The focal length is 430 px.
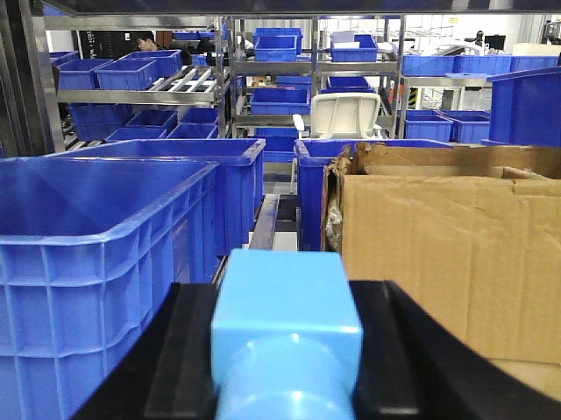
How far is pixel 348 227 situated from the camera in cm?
37.4

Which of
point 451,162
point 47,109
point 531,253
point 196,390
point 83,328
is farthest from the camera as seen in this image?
point 47,109

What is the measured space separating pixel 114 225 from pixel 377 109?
1.881 metres

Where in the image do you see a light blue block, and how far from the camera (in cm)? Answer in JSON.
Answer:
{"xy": [286, 327], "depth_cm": 8.5}

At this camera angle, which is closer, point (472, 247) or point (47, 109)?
point (472, 247)

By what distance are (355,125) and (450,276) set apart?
2.030m

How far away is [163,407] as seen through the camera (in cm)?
7.1

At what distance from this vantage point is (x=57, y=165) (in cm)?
66.5

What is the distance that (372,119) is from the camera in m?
2.332

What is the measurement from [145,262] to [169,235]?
0.212 feet

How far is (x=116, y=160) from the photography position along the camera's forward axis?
66.3 centimetres

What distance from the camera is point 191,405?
0.237ft

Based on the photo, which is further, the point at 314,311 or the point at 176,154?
the point at 176,154

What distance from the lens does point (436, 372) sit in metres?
0.076

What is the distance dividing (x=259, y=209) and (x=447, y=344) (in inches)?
34.83

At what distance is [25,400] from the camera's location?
11.46 inches

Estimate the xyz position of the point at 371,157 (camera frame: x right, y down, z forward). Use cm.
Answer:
(14.0, -6.1, 66.9)

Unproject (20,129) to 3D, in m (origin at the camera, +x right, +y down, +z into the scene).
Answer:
(-0.536, -0.140, 0.905)
